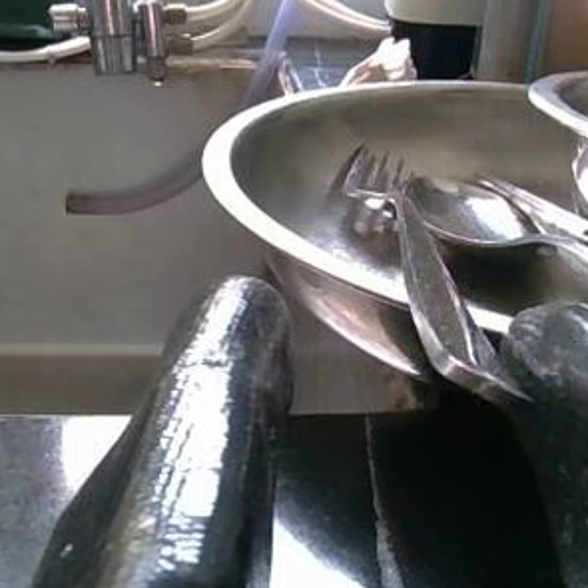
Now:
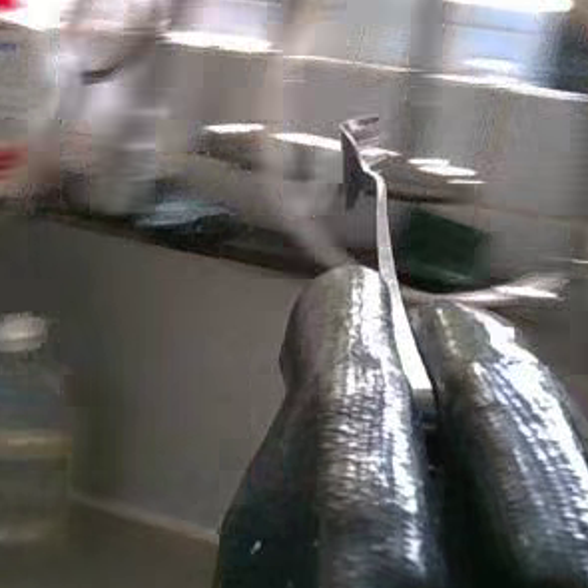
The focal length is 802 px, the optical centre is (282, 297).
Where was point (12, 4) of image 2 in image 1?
out of view
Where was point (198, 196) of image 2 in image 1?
out of view
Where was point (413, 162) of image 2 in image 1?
out of view
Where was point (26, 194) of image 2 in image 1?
out of view
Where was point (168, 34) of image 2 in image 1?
out of view
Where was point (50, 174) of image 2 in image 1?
out of view
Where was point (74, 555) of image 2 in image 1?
out of view
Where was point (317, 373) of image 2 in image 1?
on the gripper
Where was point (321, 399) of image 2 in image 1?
on the gripper
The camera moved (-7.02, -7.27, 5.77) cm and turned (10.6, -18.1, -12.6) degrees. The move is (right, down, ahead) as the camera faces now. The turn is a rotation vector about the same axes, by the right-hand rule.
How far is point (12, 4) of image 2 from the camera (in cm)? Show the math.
In image 1: out of view, so can't triangulate
Estimated depth ≈ 59.7 cm
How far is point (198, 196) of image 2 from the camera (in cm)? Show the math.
In image 1: out of view, so can't triangulate
Estimated depth ≈ 60.3 cm
